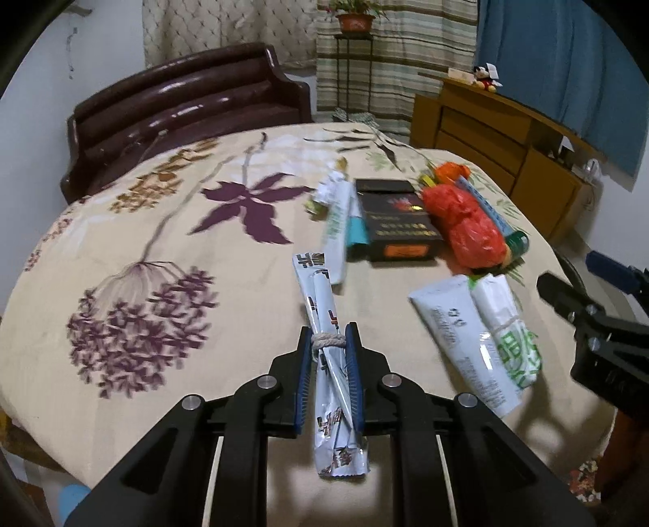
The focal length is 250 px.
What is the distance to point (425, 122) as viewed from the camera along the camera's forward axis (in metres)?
1.475

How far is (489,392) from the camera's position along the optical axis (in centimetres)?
9.5

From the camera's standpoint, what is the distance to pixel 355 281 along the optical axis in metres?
0.170

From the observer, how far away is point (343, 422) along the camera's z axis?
84 millimetres

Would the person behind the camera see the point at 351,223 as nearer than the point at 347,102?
Yes

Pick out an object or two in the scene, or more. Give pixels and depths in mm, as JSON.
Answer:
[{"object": "rolled wrapper", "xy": [322, 320], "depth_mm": 118}, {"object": "bedspread", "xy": [134, 227], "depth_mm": 217}]

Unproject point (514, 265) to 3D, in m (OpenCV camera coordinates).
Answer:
(0.167, -0.006, 0.178)

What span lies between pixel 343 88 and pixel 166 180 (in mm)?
2060

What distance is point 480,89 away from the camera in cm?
88.7

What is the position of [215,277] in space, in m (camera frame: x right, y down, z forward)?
(-0.083, 0.004, 0.170)

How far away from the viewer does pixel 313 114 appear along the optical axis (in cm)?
209.1

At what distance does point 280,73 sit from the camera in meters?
1.571

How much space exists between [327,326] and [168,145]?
66.90 inches

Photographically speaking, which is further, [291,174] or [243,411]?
[291,174]

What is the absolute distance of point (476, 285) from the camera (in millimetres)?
144

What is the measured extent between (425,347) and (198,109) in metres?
2.113

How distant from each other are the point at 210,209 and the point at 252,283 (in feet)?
0.378

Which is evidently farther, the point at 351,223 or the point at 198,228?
the point at 198,228
